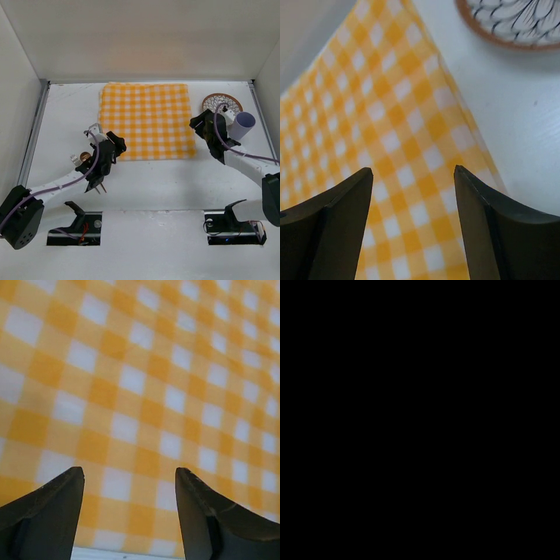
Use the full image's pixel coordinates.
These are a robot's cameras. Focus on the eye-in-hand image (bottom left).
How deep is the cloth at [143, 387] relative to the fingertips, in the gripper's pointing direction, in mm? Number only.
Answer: 136
